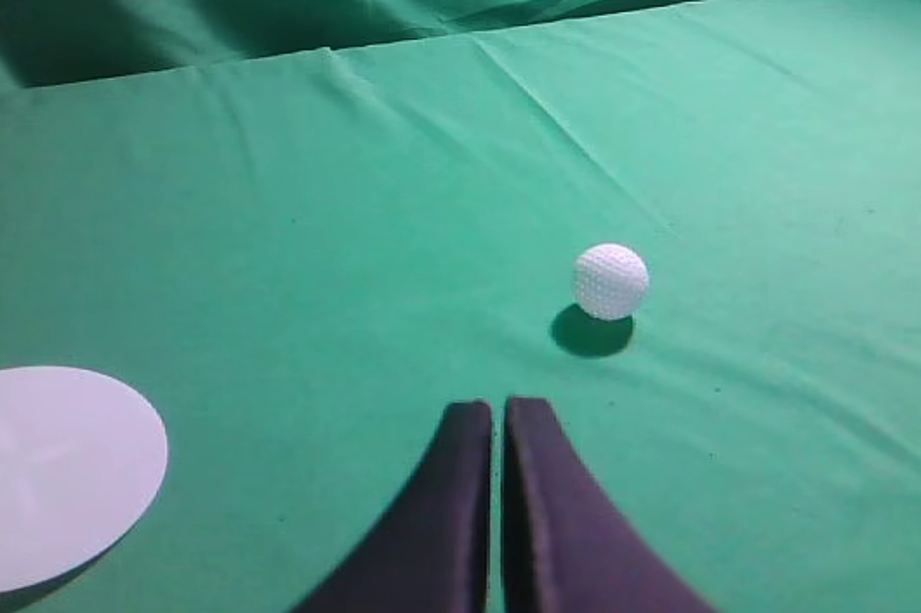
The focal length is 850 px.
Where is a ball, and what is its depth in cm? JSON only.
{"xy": [612, 273], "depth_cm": 43.8}
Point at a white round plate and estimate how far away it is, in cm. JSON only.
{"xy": [47, 455], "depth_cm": 36.9}
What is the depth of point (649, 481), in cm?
37.4
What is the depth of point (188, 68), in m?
0.715
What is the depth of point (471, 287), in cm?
48.3
